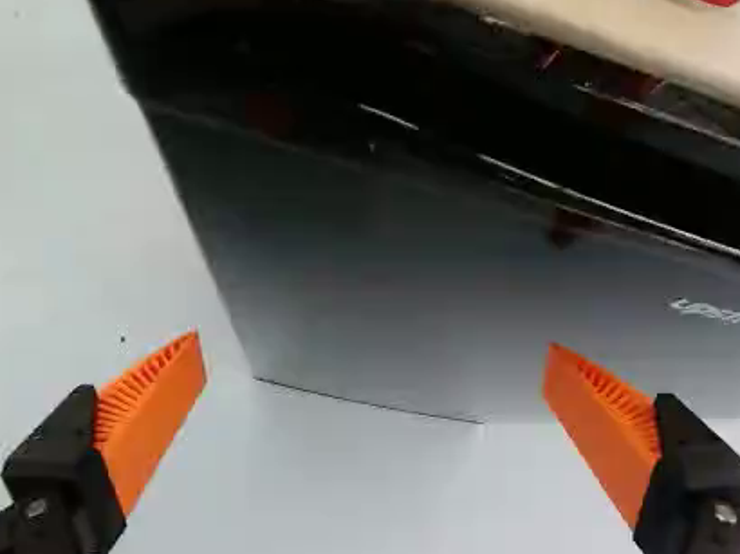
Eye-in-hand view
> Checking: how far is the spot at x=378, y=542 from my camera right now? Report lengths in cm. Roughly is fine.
Approximately 79 centimetres.
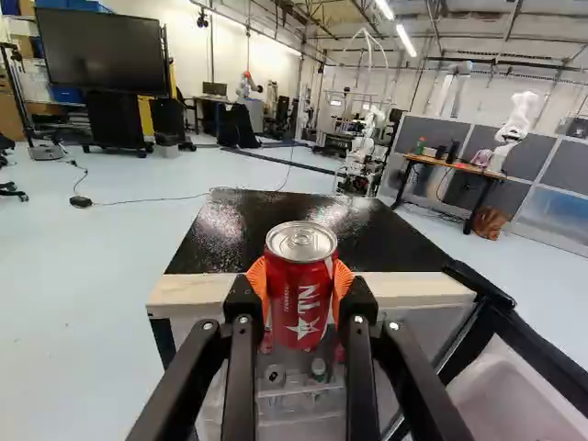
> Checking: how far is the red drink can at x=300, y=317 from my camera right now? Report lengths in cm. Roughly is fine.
Approximately 19 centimetres.
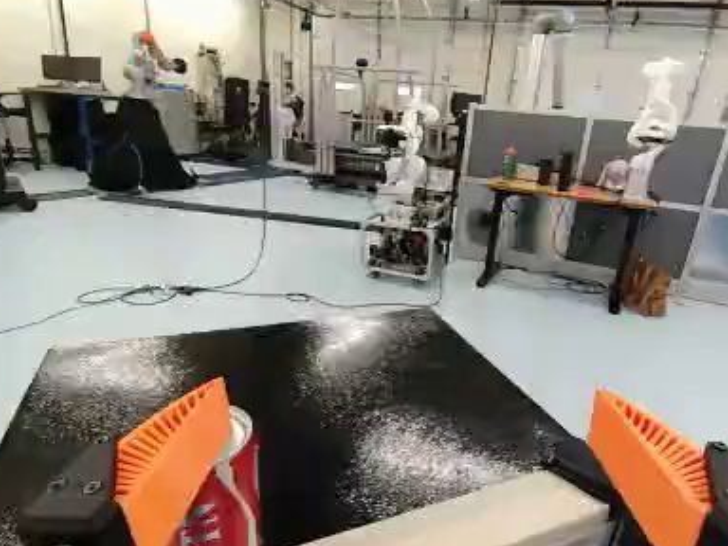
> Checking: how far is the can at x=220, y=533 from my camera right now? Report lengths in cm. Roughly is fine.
Approximately 26 centimetres.
